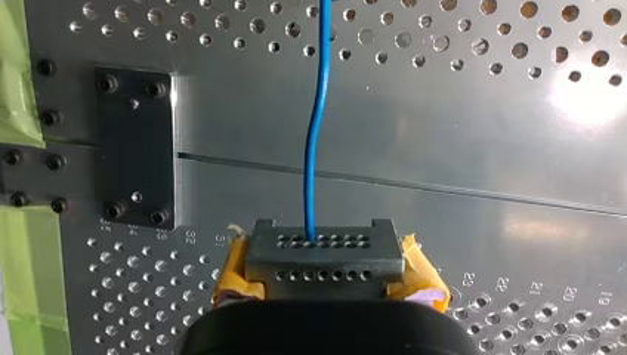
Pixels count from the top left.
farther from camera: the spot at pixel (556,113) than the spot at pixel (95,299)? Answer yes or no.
no
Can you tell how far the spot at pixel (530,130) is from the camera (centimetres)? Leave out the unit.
24.3
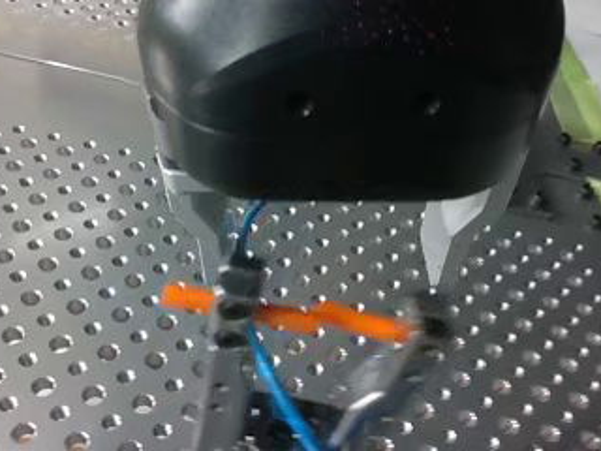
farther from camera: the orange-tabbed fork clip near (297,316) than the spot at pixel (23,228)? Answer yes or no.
no
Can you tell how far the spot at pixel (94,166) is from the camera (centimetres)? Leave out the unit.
31.8
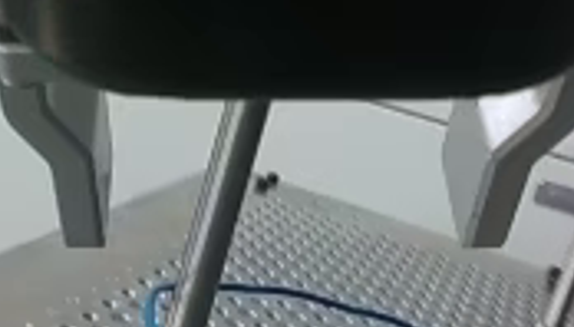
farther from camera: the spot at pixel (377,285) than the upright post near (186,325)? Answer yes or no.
yes
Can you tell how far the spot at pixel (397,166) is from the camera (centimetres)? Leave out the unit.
120.3
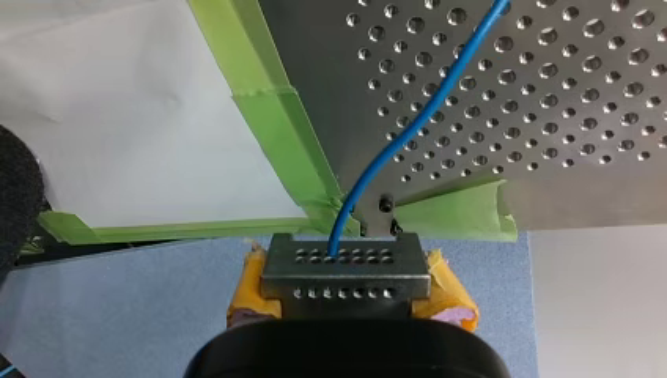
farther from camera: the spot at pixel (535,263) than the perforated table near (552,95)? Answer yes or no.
yes
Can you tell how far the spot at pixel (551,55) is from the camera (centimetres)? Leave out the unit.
24.1
